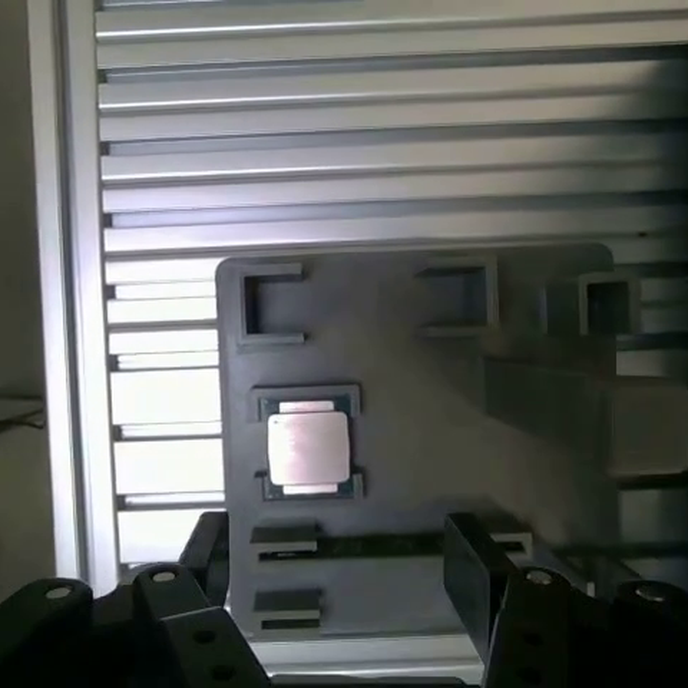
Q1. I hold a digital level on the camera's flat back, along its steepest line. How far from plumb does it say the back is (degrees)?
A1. 86 deg

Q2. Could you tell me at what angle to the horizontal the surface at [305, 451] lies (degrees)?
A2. 1 deg

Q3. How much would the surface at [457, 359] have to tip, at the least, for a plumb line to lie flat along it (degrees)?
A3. 88 deg

